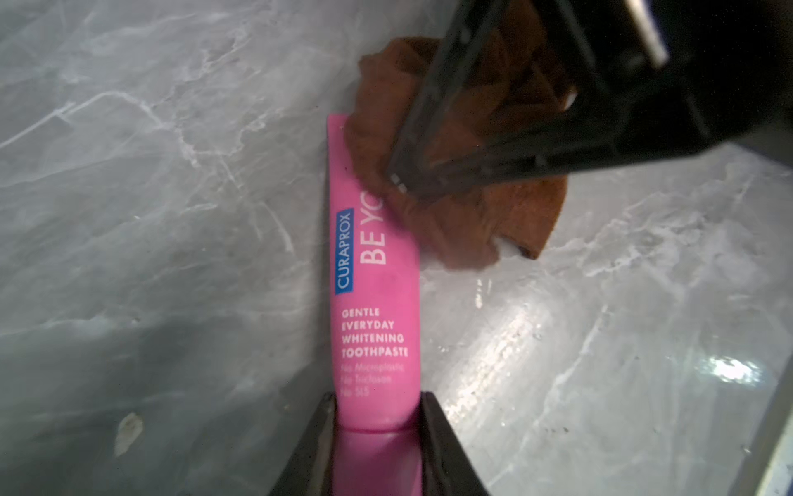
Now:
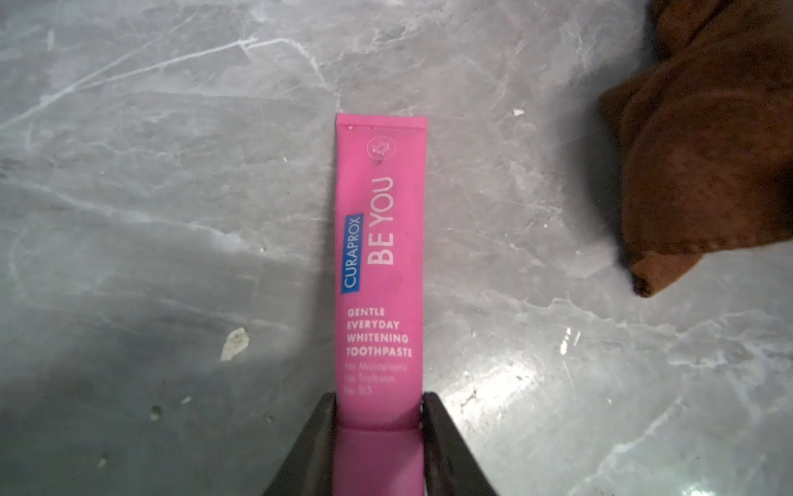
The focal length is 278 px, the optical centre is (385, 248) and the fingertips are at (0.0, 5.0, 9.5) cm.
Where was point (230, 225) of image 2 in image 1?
[92, 309]
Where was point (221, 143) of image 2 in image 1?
[61, 225]
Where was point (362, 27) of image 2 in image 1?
[188, 52]
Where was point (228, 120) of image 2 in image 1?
[63, 199]
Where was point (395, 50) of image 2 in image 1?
[229, 65]
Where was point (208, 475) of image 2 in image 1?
out of view
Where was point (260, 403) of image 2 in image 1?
[171, 484]
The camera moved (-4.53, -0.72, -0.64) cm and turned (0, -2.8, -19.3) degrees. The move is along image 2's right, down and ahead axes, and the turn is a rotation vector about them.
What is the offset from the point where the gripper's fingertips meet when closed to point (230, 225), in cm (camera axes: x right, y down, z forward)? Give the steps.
Same point in image 1: (92, 309)
Lens distortion: small
Without the rotation = (92, 309) rotated by (0, 2.8, 19.3) degrees = (116, 213)
Shift in x = 116 - 230 = -114 px
Pixels from centre = 116 - 385 = -269 px
Depth = (focal length · move right - pixels from centre · move ahead) / shift = (278 · (-4.53) - (-269) · (-0.64)) / (-114) = (-1259.34 - 172.16) / (-114) = -1431.5 / (-114) = 12.6 cm
Right of the camera = (x - centre x) · depth / focal length = (230 - 385) · 12.6 / 278 = -7.0 cm
Down from the camera = (y - centre y) · depth / focal length = (225 - 248) · 12.6 / 278 = -1.0 cm
Offset = (right, down, depth) - fingertips = (-7.0, -1.0, 12.6) - (0.0, 5.0, 9.5) = (-7.0, -6.0, 3.1) cm
Between the fingers? no
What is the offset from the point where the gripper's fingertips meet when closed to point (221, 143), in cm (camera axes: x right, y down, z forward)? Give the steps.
Same point in image 1: (61, 225)
Lens distortion: small
Without the rotation = (61, 225) rotated by (0, 2.8, 19.3) degrees = (115, 128)
Shift in x = 115 - 221 = -106 px
Pixels from centre = 115 - 385 = -270 px
Depth = (focal length · move right - pixels from centre · move ahead) / shift = (278 · (-4.53) - (-270) · (-0.64)) / (-106) = (-1259.34 - 172.8) / (-106) = -1432.14 / (-106) = 13.5 cm
Right of the camera ≈ -8.0 cm
Down from the camera ≈ -4.8 cm
Offset = (right, down, depth) - fingertips = (-8.0, -4.8, 13.5) - (0.0, 5.0, 9.5) = (-8.0, -9.8, 4.0) cm
Between the fingers? no
